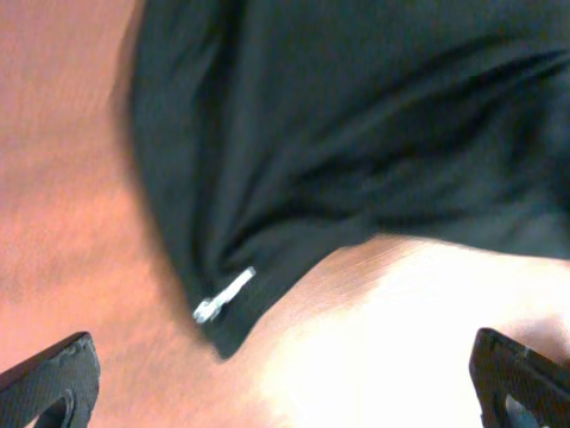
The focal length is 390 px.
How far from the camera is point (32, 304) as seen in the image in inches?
8.89

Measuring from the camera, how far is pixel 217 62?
287 mm

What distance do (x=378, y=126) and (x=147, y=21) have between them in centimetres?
20.1

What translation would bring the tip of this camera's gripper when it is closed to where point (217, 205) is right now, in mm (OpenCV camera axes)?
(-47, -40, 176)

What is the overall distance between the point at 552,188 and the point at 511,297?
5.63 inches

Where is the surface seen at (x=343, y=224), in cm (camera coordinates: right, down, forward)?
(4.8, 0.8, 31.5)

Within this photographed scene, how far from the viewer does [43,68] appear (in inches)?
9.54

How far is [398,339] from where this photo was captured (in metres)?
0.33

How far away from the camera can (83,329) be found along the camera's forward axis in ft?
0.77

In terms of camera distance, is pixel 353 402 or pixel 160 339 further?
pixel 353 402

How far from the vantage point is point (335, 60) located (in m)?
0.33

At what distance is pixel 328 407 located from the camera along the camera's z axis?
0.29 meters

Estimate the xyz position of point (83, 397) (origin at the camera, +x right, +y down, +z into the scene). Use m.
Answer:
(-0.047, 0.043, 0.089)

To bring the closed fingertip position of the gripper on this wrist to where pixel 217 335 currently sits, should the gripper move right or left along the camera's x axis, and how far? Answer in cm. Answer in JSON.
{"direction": "left", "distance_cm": 4.6}

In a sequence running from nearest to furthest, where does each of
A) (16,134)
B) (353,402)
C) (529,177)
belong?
(16,134), (353,402), (529,177)

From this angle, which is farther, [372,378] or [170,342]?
[372,378]

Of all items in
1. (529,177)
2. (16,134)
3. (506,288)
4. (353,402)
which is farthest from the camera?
(529,177)

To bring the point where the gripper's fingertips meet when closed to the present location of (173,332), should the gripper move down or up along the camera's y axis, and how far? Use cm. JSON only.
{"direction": "down", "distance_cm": 4.4}

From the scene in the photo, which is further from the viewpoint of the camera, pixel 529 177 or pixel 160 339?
pixel 529 177

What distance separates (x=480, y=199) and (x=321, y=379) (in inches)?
9.43

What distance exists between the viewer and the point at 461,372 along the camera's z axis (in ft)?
1.16

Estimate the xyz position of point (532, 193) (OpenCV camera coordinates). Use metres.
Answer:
(0.273, -0.023, 0.420)

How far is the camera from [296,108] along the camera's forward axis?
0.31m

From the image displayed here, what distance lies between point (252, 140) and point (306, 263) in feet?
0.33

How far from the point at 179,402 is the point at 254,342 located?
0.203 feet

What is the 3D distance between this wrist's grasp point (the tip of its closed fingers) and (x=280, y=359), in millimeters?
202

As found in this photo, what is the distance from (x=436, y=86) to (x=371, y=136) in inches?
4.01
